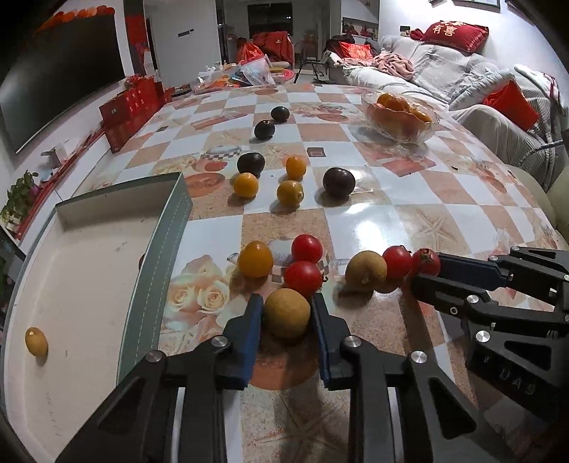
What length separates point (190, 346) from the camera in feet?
0.366

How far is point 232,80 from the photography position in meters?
0.775

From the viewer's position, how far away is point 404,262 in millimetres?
125

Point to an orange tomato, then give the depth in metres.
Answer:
(255, 259), 0.128 metres

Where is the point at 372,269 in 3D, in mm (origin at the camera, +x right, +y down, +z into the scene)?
(48, 14, 117)

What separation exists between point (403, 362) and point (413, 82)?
209.5cm

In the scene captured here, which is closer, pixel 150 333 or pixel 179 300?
pixel 150 333

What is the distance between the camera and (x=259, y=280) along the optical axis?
13.9 cm

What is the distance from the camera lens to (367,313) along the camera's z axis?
0.403ft

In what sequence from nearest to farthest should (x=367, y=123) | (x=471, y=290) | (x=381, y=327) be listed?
(x=471, y=290) → (x=381, y=327) → (x=367, y=123)

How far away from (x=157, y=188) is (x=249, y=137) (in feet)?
0.500

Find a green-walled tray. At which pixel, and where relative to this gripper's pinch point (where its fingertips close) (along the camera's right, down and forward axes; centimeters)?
(166, 249), offset (-7.9, -3.1, -0.1)

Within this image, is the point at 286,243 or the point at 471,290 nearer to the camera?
the point at 471,290

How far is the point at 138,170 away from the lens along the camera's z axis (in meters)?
0.238

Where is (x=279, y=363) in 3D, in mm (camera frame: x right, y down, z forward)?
(-4, 65, 107)

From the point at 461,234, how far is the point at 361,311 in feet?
0.432

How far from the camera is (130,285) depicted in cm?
13.0

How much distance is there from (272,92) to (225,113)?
0.138 m

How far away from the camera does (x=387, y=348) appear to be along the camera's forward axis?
0.108 meters

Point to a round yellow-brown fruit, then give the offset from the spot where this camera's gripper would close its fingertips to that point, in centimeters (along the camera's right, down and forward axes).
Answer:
[286,313], offset (0.0, 0.0, -2.6)
